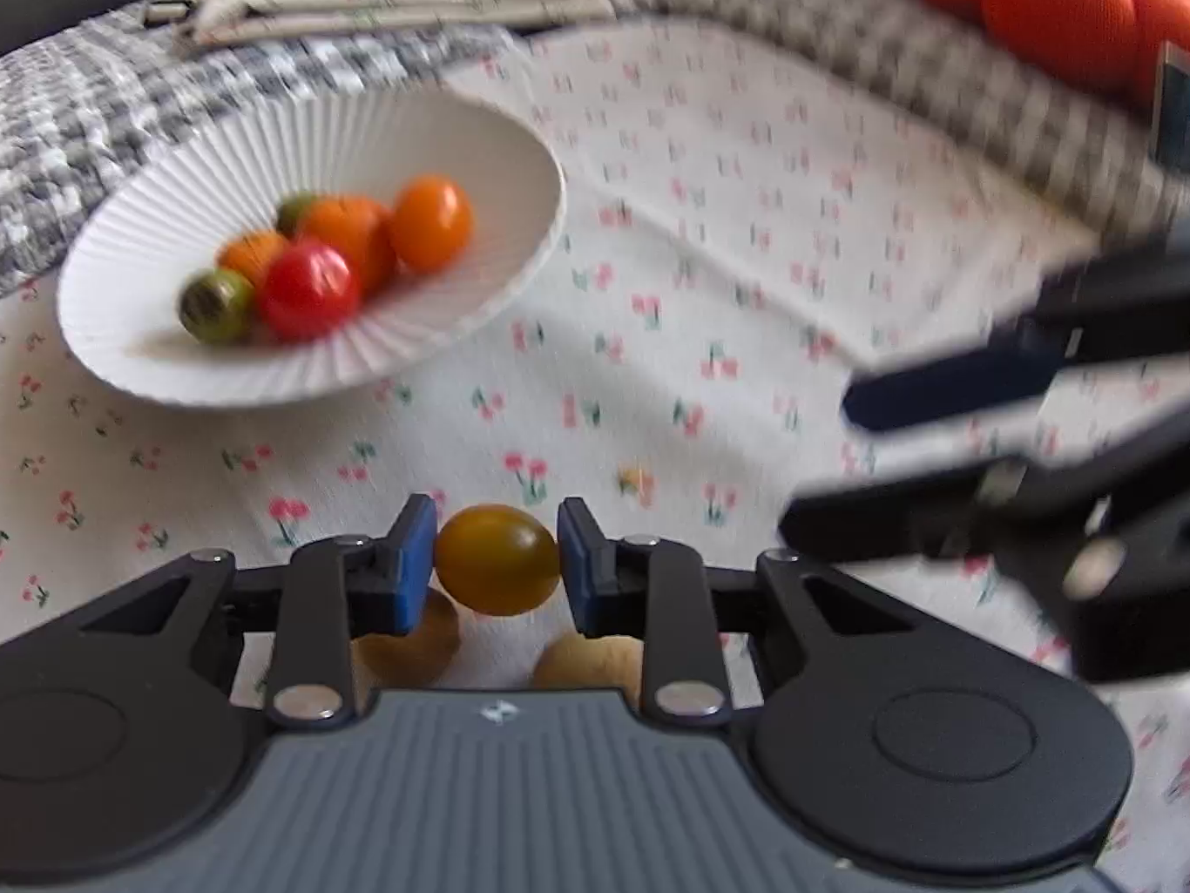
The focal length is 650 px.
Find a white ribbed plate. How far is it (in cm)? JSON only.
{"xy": [218, 187], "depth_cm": 29.3}
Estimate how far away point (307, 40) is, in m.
0.376
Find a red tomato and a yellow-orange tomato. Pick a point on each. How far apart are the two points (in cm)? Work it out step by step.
Red tomato: at (310, 294), depth ≈ 20.9 cm
Yellow-orange tomato: at (430, 222), depth ≈ 23.3 cm
Offset in the image plane ≈ 4.7 cm
Depth offset = 23.3 − 20.9 = 2.4 cm
Total distance = √(offset in the image plane² + depth offset²) = √(4.7² + 2.4²) = 5.3 cm
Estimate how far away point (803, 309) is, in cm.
24.3
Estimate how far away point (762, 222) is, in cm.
28.6
